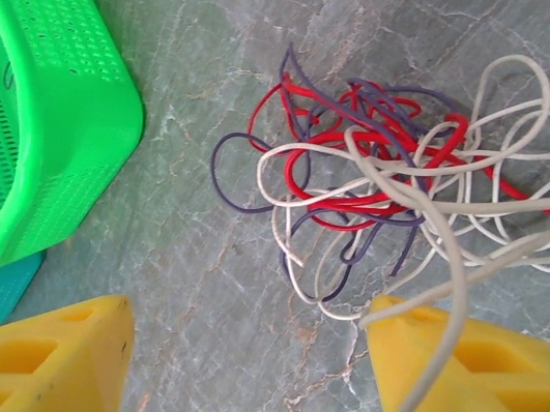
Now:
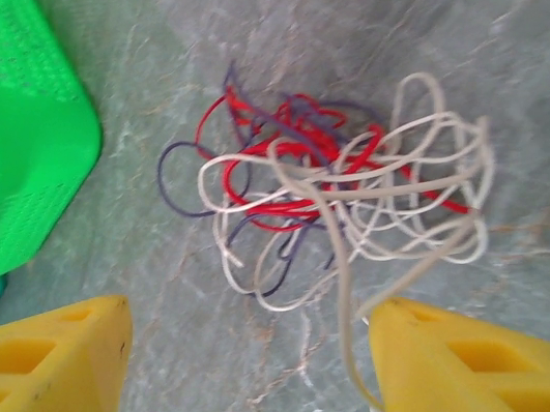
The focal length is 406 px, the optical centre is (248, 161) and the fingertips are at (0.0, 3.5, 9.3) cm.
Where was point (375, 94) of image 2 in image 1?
[453, 88]
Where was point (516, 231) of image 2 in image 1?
out of view
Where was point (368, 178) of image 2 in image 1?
[447, 174]
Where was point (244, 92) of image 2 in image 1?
[307, 78]
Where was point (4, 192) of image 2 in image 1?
[48, 172]
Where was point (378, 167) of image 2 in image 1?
[463, 162]
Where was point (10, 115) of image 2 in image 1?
[57, 94]
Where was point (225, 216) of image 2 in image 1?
[286, 211]
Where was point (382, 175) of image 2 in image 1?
[464, 171]
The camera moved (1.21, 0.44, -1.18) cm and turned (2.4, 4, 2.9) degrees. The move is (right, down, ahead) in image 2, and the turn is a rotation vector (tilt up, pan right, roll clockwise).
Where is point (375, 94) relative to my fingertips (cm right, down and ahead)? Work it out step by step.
Match in image 1: (453, 88)
Lens distortion: small
Corrected for the turn = (453, 88) rotated by (-2.4, -4, -2.9) degrees = (414, 98)
Disparity in x = 414 − 375 = 39 px
Pixels from centre = 414 − 248 = 166 px
Depth = (focal length × move right − pixels from centre × move ahead) / disparity = (406 × 1.21 − 166 × (-1.18)) / 39 = (491.26 − (-195.88)) / 39 = 687.14 / 39 = 17.6 cm
Right of the camera = (x − centre x) × depth / focal length = (375 − 248) × 17.6 / 406 = 5.5 cm
Down from the camera = (y − centre y) × depth / focal length = (94 − 161) × 17.6 / 406 = -2.9 cm
Offset = (right, down, depth) − fingertips = (5.5, -2.9, 17.6) − (0.0, 3.5, 9.3) = (5.5, -6.4, 8.3) cm
Between the fingers? no
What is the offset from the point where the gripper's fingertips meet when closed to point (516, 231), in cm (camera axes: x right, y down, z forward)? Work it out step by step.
Match in image 1: out of view, so can't triangulate
Depth by eye ≈ 14.9 cm
Right of the camera = (x − centre x) × depth / focal length = (516 − 248) × 14.9 / 406 = 9.8 cm
Down from the camera = (y − centre y) × depth / focal length = (231 − 161) × 14.9 / 406 = 2.6 cm
Offset = (right, down, depth) − fingertips = (9.8, 2.6, 14.9) − (0.0, 3.5, 9.3) = (9.8, -0.9, 5.6) cm
Between the fingers? no
